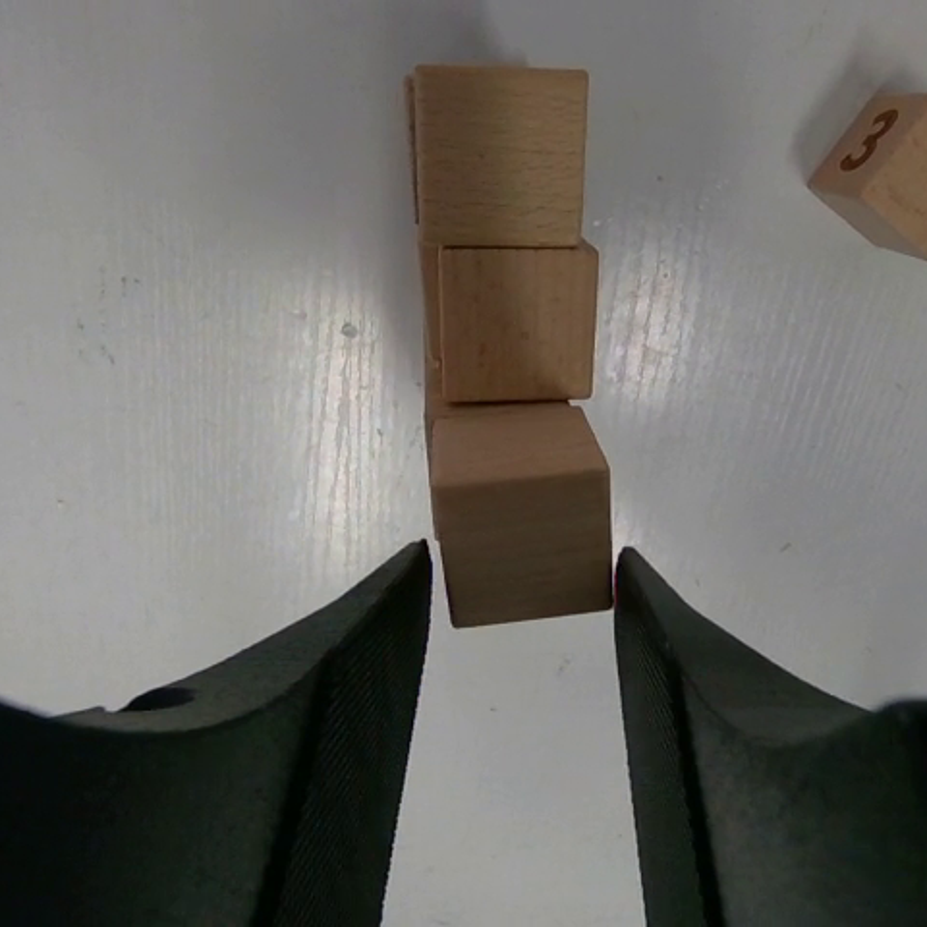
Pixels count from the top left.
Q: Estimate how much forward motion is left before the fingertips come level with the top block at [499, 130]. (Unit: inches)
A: I'd say 1.8 in.
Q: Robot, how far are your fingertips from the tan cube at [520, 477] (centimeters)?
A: 2.8 cm in a straight line.
